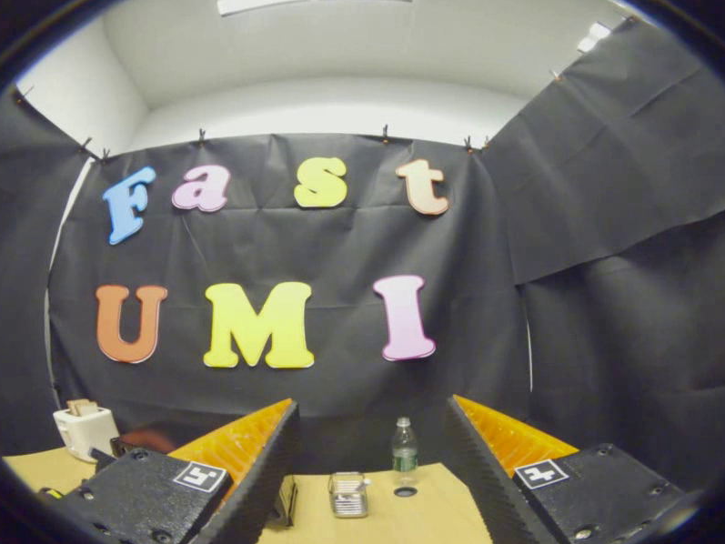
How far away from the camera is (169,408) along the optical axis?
67.6cm

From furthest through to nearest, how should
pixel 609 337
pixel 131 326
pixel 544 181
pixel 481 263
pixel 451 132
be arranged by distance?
pixel 451 132
pixel 481 263
pixel 544 181
pixel 131 326
pixel 609 337

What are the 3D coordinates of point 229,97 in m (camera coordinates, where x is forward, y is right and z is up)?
(1.315, -0.800, 1.212)

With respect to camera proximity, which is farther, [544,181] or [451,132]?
[451,132]

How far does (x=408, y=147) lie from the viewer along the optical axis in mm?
1212

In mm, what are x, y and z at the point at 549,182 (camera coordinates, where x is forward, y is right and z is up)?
(811, 644, 365)

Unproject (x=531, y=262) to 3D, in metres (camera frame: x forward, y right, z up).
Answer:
(0.924, 0.610, 0.048)

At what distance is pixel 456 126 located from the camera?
136.7cm

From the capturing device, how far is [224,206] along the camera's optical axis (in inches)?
37.96

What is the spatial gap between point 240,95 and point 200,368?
5.546 feet

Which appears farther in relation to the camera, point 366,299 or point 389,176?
point 389,176

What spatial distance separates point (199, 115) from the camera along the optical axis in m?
1.203

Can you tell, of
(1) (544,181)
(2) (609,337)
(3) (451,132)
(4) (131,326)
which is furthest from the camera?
(3) (451,132)

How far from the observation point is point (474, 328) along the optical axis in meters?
0.938

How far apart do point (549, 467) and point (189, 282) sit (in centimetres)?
101.7

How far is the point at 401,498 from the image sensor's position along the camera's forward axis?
0.501 m

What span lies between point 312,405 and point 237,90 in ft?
6.479

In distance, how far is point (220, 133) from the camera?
1070 mm

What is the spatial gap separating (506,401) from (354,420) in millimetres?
545

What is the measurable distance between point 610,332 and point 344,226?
95.3 centimetres

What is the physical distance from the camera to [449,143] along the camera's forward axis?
1.284 metres

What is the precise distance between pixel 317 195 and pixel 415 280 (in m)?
0.506

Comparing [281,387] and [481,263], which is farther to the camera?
[481,263]
